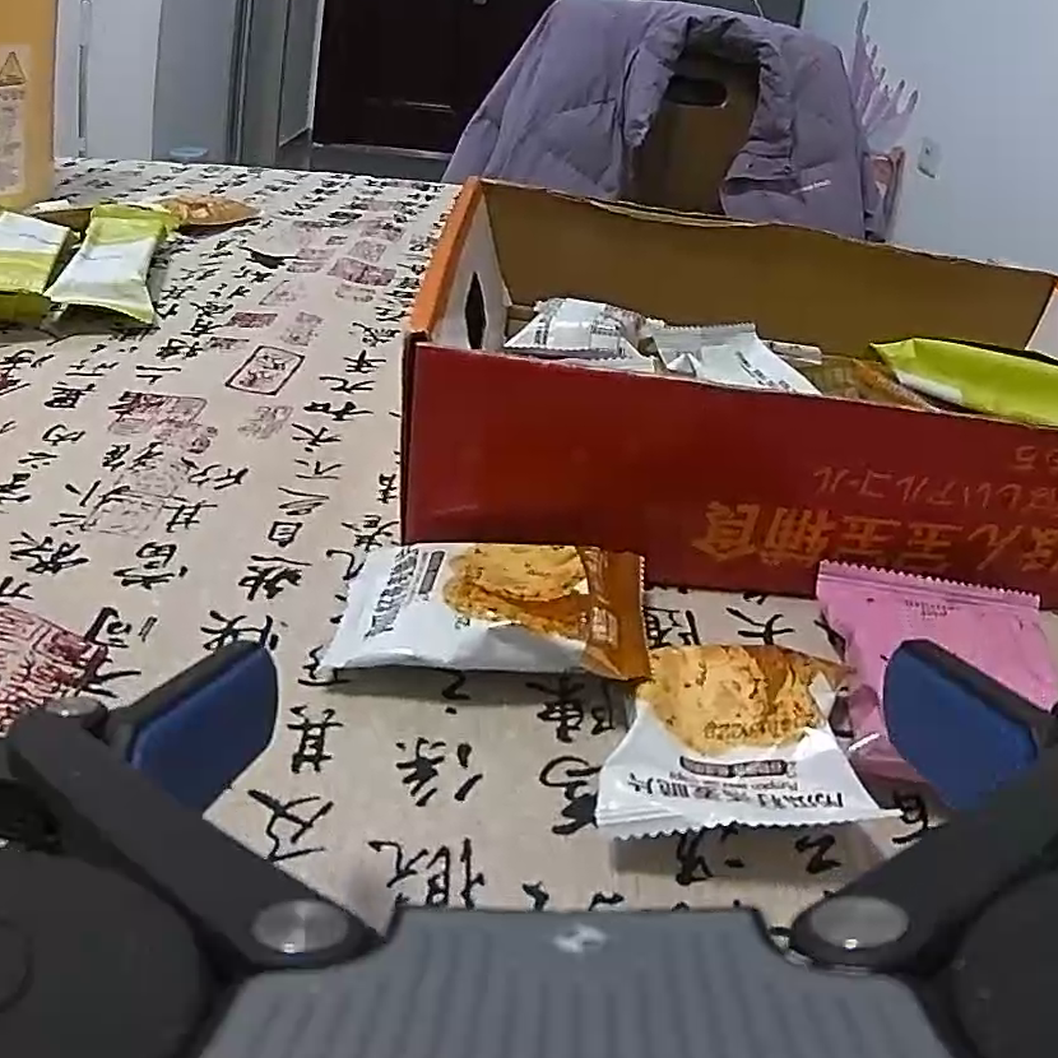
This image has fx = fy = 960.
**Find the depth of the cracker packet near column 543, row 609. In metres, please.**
0.239 m

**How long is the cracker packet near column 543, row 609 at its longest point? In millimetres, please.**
81 mm

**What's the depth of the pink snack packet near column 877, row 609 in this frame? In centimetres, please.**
26.0 cm

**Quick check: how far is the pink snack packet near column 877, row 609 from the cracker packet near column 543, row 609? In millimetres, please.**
97 mm

